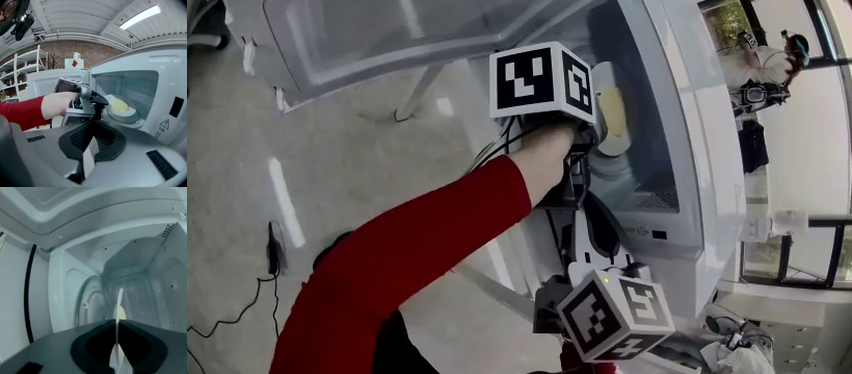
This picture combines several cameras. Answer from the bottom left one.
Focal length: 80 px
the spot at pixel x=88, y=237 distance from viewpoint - 3.9 in
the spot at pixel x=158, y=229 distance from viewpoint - 2.9 in
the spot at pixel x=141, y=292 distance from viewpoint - 9.9 in
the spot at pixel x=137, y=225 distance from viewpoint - 2.9 in
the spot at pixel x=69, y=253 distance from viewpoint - 4.9 in
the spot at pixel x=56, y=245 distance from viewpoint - 4.3 in
